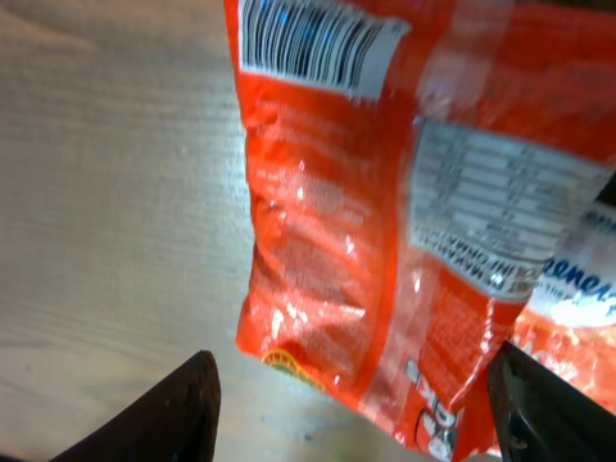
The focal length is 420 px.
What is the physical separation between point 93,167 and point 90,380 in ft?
0.558

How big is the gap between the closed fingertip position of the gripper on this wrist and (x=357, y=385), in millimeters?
41

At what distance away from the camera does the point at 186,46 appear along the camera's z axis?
0.132 meters

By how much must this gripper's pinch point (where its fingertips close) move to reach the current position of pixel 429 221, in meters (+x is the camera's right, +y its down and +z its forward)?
(0.021, -0.037, 0.001)

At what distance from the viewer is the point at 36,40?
0.475 feet

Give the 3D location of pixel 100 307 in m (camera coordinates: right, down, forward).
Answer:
(-0.107, 0.040, 0.226)

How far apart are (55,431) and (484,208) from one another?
0.383m

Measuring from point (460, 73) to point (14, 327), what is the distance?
11.29 inches

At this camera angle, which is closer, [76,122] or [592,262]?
[592,262]

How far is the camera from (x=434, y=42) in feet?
0.281

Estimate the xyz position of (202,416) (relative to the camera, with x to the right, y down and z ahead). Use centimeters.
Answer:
(-2.1, 3.8, 8.6)

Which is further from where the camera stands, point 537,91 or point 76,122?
point 76,122

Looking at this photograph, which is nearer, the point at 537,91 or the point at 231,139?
the point at 537,91

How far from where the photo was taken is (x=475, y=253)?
0.091m

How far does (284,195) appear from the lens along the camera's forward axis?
11.3cm

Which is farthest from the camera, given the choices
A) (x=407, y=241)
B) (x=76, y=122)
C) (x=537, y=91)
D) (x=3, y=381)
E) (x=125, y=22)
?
(x=3, y=381)

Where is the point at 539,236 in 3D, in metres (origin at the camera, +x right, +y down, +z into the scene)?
(0.049, 0.001, 0.084)

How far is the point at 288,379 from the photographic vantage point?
0.728 feet

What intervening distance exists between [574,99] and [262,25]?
0.069 m

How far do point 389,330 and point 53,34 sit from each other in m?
0.143

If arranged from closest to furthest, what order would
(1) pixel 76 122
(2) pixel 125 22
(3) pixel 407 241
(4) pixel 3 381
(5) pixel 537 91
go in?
1. (5) pixel 537 91
2. (3) pixel 407 241
3. (2) pixel 125 22
4. (1) pixel 76 122
5. (4) pixel 3 381

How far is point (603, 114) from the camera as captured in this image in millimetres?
76

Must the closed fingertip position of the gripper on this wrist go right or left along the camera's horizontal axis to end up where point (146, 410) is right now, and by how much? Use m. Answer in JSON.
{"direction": "left", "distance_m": 0.034}

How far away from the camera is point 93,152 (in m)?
0.167

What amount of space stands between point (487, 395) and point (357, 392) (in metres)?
0.045

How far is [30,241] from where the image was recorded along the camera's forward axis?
0.209 meters

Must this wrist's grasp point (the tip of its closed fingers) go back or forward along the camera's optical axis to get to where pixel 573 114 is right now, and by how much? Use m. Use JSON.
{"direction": "back", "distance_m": 0.018}
